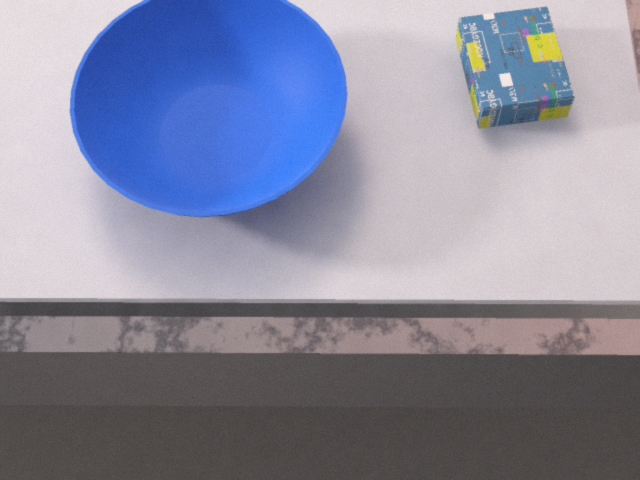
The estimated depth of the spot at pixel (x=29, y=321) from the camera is 1.321 metres.
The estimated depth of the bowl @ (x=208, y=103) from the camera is 0.737 metres.
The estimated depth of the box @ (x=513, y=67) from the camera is 0.720 metres.
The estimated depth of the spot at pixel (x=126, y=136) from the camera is 0.714 metres.
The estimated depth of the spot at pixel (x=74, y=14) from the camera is 0.779 metres.
